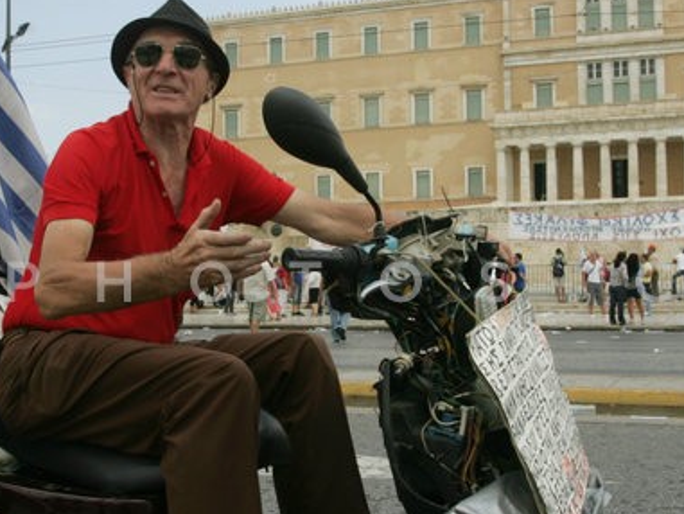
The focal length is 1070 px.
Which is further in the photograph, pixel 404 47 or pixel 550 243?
pixel 404 47

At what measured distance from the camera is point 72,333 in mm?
2311

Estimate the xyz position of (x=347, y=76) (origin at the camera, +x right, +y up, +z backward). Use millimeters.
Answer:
(326, 12334, -73740)

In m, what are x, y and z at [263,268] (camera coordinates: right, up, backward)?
(-0.16, -0.02, -2.20)

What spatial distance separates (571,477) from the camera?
82.6 inches

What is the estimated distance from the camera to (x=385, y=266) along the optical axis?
2122 millimetres

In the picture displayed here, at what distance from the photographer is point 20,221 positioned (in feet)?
9.98

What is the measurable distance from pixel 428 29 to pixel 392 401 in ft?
237

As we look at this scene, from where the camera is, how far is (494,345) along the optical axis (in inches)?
79.8

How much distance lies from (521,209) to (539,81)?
1365 cm

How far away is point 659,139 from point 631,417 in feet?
200

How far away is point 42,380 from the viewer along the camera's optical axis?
2.27m

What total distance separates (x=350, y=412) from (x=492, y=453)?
617 cm

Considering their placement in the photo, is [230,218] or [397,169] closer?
[230,218]

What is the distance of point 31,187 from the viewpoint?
3085mm

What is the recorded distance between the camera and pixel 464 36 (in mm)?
71749

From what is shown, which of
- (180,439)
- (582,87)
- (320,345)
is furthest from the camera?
(582,87)

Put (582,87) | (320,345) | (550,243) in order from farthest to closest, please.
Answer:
(582,87) → (550,243) → (320,345)

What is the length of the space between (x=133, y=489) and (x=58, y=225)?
23.3 inches

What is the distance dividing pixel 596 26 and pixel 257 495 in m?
70.2

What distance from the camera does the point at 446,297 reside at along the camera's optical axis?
2.10 metres

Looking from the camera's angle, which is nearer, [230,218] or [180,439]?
[180,439]

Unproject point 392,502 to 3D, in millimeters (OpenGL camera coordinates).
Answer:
(235, -1158, -5058)
